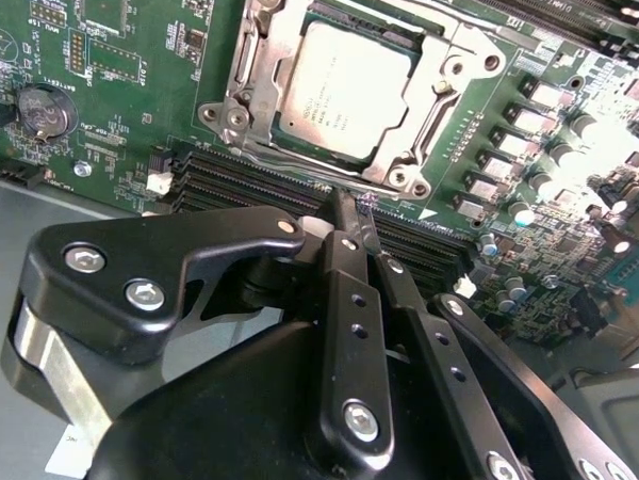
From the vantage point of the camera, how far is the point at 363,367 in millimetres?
75

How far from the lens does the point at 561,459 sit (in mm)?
82

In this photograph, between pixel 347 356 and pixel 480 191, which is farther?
pixel 480 191

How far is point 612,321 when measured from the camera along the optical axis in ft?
0.625

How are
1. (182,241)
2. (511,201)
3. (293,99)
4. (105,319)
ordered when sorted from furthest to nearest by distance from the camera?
(511,201), (293,99), (182,241), (105,319)

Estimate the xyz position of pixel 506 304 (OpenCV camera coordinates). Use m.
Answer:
(0.092, 0.032, 0.208)

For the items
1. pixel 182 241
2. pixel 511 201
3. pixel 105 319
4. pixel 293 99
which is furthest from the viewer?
pixel 511 201

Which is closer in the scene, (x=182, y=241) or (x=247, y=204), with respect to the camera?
(x=182, y=241)

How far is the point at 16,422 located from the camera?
12.2 centimetres

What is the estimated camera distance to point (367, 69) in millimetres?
150

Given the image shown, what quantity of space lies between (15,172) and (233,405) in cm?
18.8

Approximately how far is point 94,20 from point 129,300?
0.136 meters

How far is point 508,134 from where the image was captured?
161 millimetres

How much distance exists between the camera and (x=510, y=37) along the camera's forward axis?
147 millimetres

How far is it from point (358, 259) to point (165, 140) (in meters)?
0.111

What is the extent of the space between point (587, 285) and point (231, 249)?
19.0cm

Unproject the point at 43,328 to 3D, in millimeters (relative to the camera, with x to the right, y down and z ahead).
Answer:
(-47, 15, 70)

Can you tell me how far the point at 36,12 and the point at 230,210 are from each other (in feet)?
0.405

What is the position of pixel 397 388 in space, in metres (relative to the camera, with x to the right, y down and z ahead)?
(0.016, 0.030, 0.085)

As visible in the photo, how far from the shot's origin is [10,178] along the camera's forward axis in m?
0.191

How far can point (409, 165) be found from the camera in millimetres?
172

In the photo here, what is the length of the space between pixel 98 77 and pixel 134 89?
1.5 centimetres
